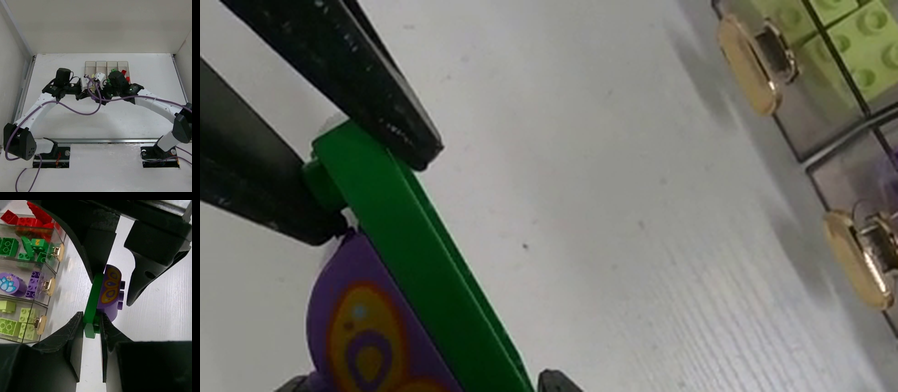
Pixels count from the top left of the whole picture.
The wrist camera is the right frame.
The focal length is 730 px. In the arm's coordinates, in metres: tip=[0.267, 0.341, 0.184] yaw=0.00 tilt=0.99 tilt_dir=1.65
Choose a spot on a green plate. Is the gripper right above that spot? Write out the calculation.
Green plate: pixel (414, 247)
Where the gripper would land: (428, 390)
Offset right in the picture: about 0.005 m
Offset up in the picture: about 0.023 m
Picture right, in the arm's axes = (cos(yaw), sin(yaw)) = (cos(0.00), sin(0.00)) = (1.000, 0.000)
Picture up, in the arm's axes = (-sin(yaw), cos(yaw)) = (0.000, 1.000)
Move = offset right * picture right + offset up * picture up = 0.005 * (1.000, 0.000) + 0.023 * (0.000, 1.000) = (0.005, 0.023) m
New position = tip + move = (0.267, 0.341) + (0.005, 0.023) = (0.272, 0.364) m
Length of the move = sqrt(0.005^2 + 0.023^2) = 0.024 m
Lined up (within 0.02 m)? 0.024 >= 0.02, so no
